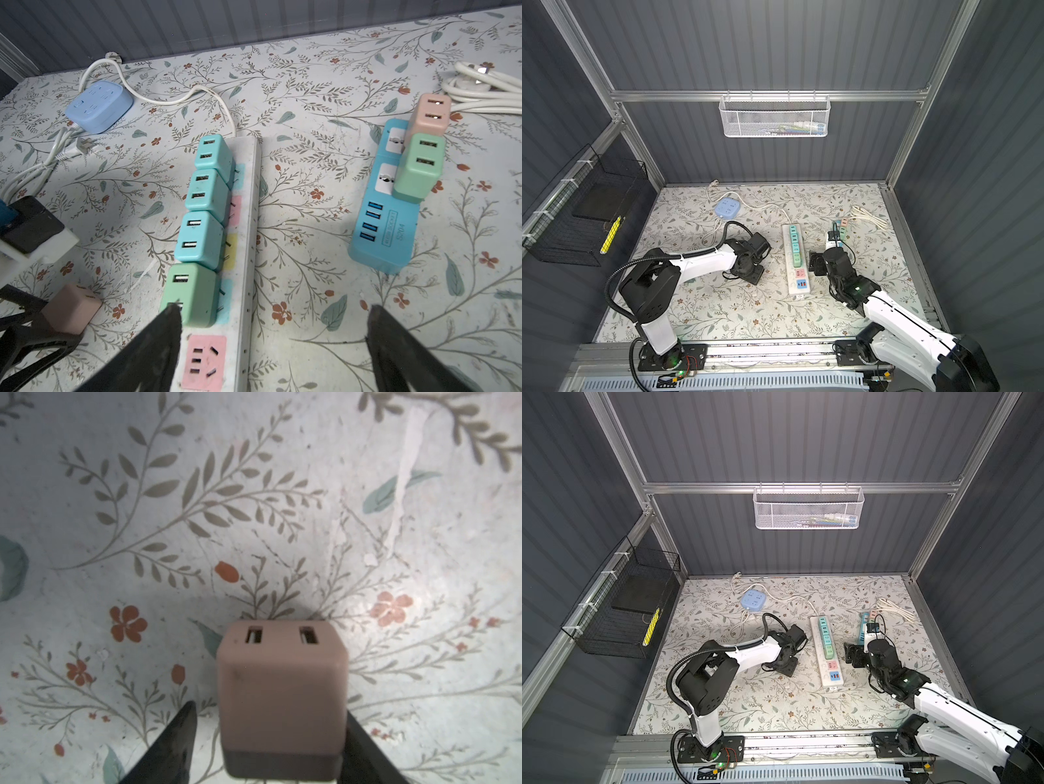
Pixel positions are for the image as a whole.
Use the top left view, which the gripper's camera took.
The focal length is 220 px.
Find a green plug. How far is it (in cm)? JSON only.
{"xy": [190, 294], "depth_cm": 16.0}
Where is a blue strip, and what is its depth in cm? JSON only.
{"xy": [384, 231], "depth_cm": 19.9}
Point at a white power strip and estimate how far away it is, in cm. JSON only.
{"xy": [249, 237], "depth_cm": 22.4}
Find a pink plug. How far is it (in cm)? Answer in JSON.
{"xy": [71, 310], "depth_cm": 22.6}
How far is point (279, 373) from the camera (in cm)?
18.9
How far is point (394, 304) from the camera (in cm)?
19.7
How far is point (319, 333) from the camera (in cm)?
19.7
